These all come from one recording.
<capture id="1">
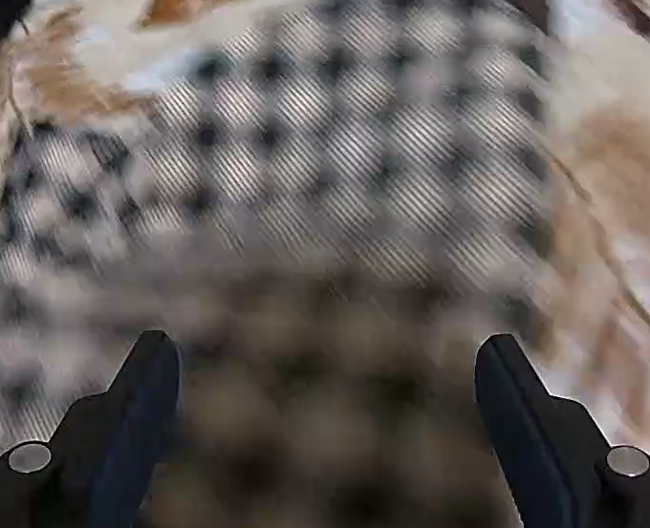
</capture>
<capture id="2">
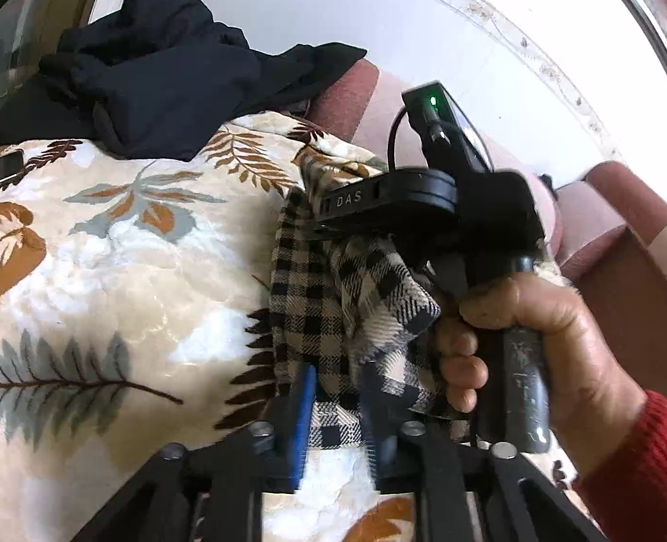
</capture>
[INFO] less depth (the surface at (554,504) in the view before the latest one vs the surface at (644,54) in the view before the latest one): surface at (554,504) in the view before the latest one
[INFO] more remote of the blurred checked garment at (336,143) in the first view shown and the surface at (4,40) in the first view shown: surface at (4,40) in the first view shown
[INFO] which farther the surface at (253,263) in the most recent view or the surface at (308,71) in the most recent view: surface at (308,71) in the most recent view
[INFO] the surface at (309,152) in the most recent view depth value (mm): 469
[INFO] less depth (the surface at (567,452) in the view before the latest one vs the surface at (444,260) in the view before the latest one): surface at (567,452) in the view before the latest one
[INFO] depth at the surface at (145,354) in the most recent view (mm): 145
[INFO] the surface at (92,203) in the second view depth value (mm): 208
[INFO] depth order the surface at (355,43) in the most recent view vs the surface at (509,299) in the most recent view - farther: surface at (355,43) in the most recent view
